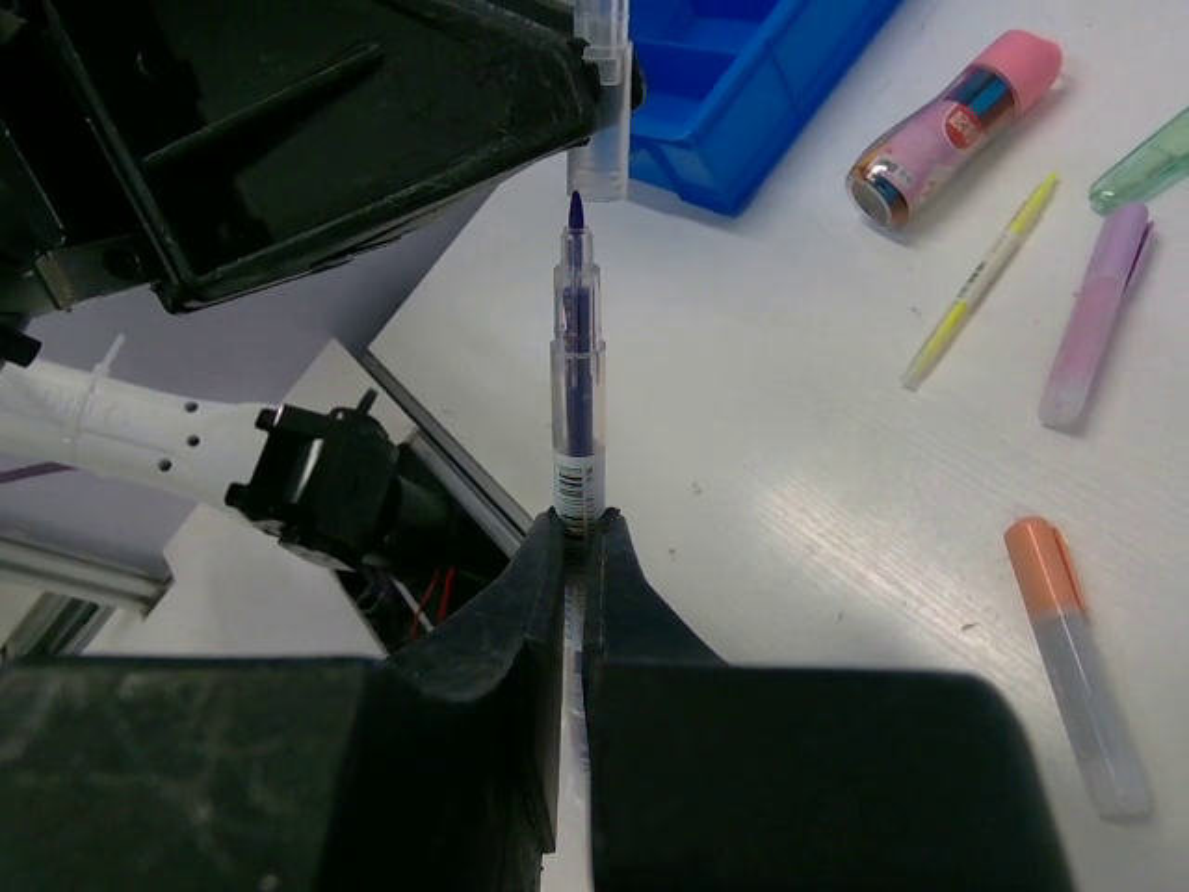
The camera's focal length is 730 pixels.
Give the depth of the pen relative to the camera. A rough figure will do. Tell me briefly. Depth: 0.13 m.
How far is the pen near [574, 400] from the cap near [601, 41]? A rough figure will do. Tell me briefly. Close to 0.06 m.
Give the true size of the pen along its longest axis. A rough figure will do. Tell me briefly. It's 0.06 m long.
